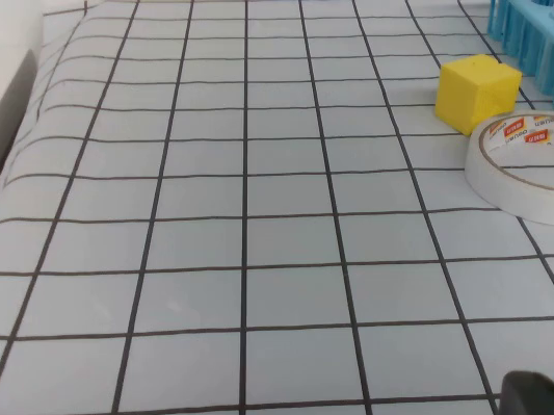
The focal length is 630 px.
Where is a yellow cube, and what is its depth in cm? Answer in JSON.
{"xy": [478, 87], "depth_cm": 39.6}
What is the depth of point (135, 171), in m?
0.385
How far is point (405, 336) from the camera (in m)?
0.284
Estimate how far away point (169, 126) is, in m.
0.430
